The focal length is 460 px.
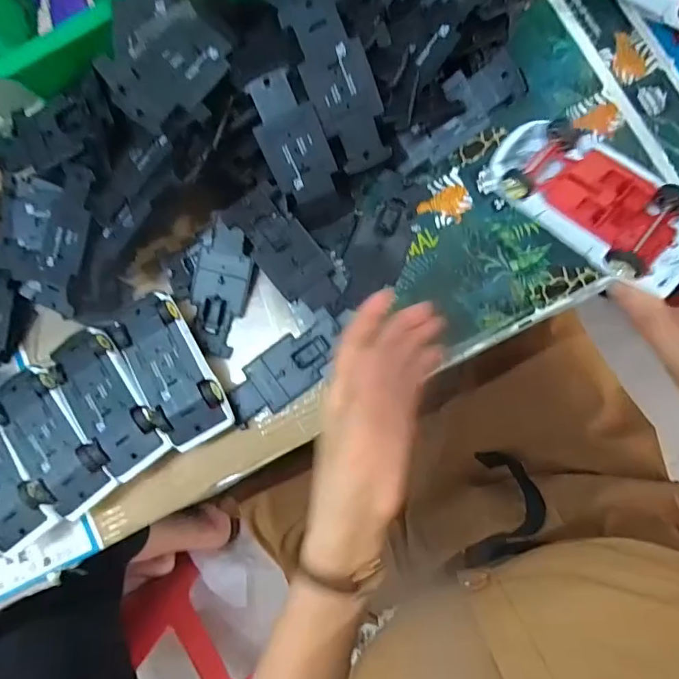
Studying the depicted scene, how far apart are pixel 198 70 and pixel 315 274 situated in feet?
0.573

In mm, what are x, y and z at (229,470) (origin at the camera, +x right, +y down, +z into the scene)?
(-96, 114, 397)

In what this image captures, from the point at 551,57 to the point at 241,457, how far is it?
43.4 cm

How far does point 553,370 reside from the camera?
52.7cm

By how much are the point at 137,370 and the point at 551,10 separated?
465 millimetres

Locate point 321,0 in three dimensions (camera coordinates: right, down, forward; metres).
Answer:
(-0.013, -0.239, 0.322)

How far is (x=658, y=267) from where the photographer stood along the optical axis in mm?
272

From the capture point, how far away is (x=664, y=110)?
0.380m

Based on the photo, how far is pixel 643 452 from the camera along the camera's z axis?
1.695 feet

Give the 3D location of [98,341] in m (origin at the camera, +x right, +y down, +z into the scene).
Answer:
(-0.202, 0.001, 0.382)

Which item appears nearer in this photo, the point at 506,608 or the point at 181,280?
the point at 506,608

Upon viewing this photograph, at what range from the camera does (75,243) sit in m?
0.371

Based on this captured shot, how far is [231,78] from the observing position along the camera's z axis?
0.349m

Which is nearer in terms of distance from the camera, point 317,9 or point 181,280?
point 317,9

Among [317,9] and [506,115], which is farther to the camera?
[506,115]

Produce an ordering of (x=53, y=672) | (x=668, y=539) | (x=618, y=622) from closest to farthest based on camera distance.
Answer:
(x=618, y=622), (x=668, y=539), (x=53, y=672)

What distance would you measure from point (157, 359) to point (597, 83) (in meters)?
0.433

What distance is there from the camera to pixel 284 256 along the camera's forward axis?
0.379 m

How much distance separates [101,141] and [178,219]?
0.268 feet

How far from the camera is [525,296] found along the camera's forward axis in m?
0.383

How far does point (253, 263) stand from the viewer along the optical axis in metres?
0.383

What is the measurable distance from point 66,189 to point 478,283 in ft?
1.145

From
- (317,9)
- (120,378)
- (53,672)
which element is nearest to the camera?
(317,9)
